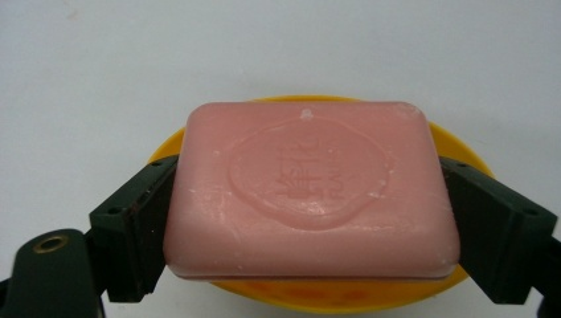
Q: Judging by the image, how wide do you think the pink soap is? Don't use digits.
A: Five centimetres.
Q: What's the biggest dimension of the pink soap? Don't use digits.
A: Seven centimetres.
Q: How far is the pink soap from where the picture was taken? Don't use digits.
A: Seven centimetres.
